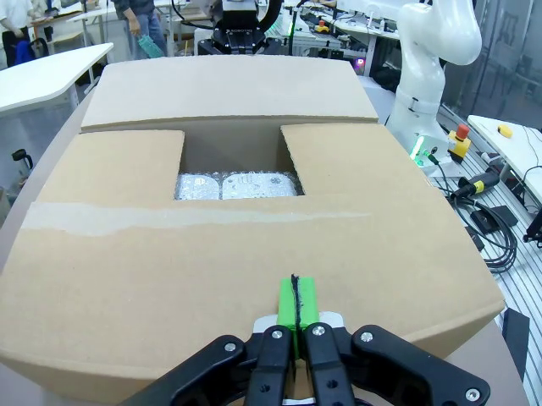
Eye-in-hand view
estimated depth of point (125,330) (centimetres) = 13.2
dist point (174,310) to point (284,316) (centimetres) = 6.0
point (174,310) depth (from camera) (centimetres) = 14.3
